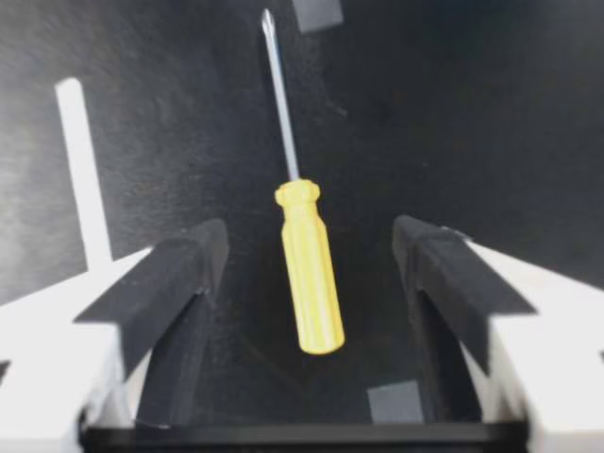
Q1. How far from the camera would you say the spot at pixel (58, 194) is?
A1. 24.1 cm

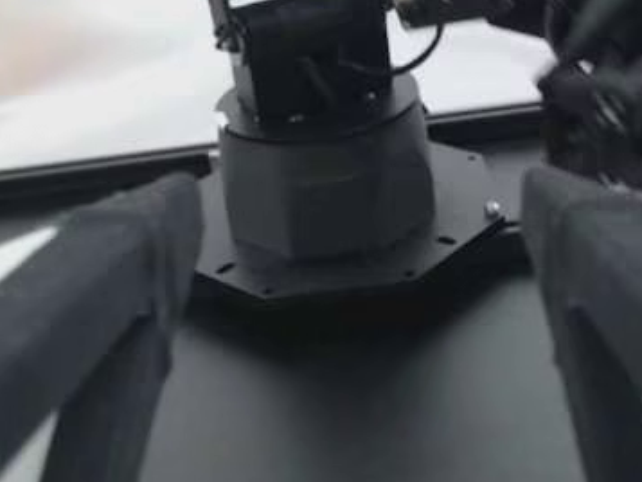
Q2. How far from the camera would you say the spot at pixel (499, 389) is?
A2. 57.2 cm

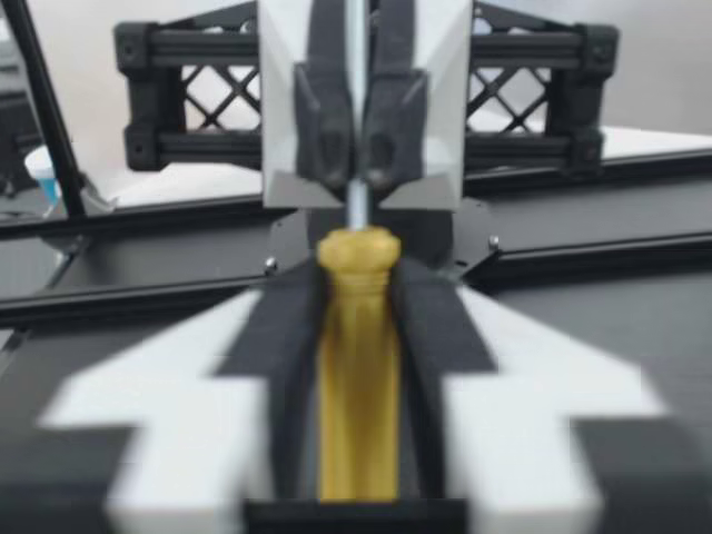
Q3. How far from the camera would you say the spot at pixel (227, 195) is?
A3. 77.8 cm

